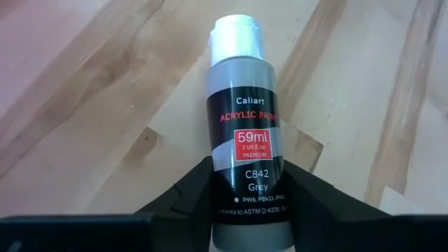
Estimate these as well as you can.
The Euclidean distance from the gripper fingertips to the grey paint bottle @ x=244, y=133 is 1.1 inches.
